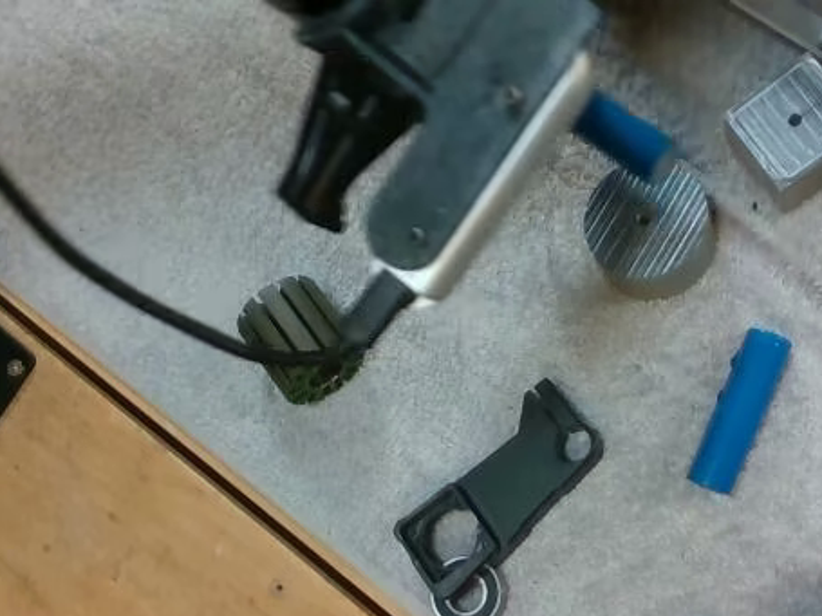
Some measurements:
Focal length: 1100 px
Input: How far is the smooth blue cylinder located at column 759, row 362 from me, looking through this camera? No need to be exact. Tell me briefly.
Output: Maybe 426 mm.
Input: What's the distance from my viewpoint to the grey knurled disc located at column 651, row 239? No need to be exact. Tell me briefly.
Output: Depth: 431 mm.
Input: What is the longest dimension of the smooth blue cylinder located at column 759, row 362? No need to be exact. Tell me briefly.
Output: Maybe 64 mm.
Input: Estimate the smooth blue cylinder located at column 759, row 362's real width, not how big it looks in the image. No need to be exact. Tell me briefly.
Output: 19 mm, roughly.
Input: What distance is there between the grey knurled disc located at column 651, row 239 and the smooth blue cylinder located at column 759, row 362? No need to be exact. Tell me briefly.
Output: About 64 mm.
